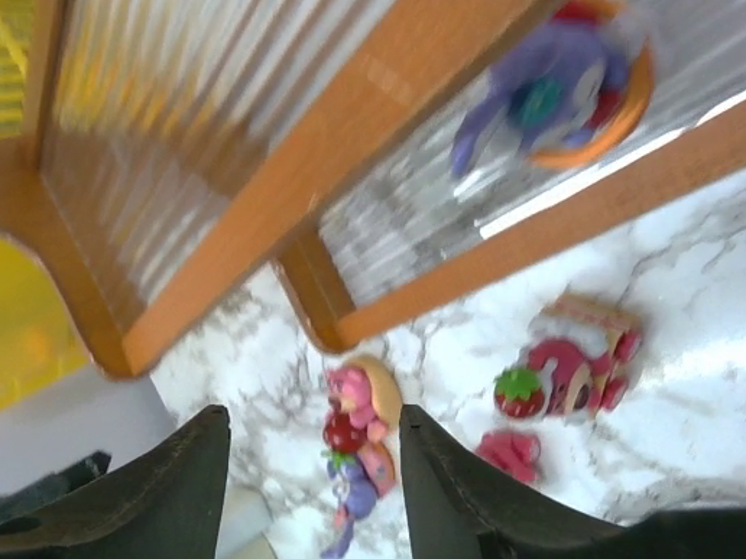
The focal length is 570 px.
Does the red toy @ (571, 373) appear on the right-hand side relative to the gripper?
Yes
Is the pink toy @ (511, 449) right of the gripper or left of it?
Right
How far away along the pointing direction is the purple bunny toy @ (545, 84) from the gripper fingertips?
0.072 m
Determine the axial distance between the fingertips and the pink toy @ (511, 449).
0.080 m
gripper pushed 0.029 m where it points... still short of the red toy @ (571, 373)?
Yes
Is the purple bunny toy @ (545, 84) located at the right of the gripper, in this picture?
Yes
